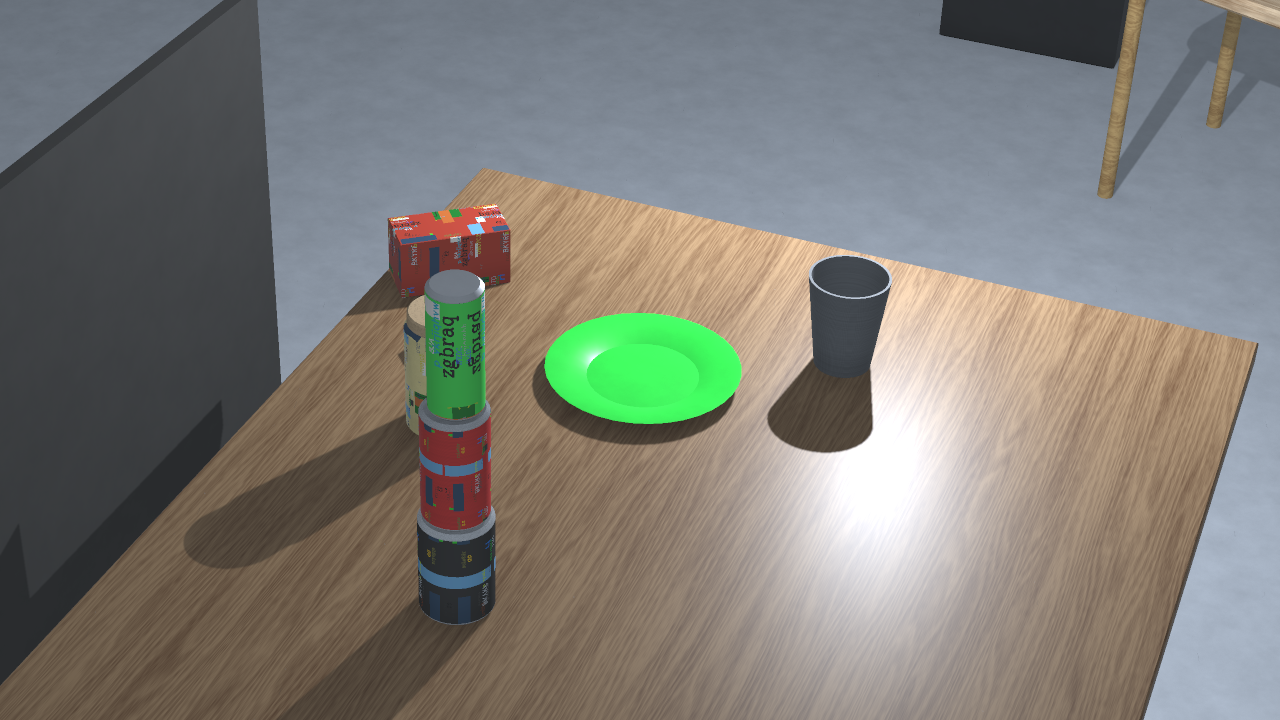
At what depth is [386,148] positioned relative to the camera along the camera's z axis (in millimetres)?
4276

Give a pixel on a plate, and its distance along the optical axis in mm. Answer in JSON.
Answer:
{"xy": [643, 368], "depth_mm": 2601}

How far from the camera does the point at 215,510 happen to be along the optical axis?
2.37 metres

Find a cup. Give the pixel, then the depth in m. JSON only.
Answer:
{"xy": [846, 312], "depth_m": 2.545}

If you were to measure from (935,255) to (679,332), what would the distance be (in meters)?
1.46

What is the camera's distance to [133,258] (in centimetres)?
283.9

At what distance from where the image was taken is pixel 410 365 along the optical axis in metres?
2.44

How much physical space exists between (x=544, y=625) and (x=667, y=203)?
1983 millimetres

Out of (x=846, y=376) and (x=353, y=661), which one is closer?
(x=353, y=661)

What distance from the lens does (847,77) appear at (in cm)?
457.5

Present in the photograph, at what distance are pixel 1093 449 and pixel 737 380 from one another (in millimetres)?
391

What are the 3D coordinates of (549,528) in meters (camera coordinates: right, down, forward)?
(-0.092, 0.170, 2.364)

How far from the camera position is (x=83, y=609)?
223.6 cm

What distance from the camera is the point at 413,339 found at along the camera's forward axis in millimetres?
2416

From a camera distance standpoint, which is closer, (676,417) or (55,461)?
(676,417)

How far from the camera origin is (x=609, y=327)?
2653mm

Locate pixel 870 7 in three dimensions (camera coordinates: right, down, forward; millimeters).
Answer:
(478, -730, 4843)

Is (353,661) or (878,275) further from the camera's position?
(878,275)

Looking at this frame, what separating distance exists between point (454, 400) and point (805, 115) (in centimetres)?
244.3
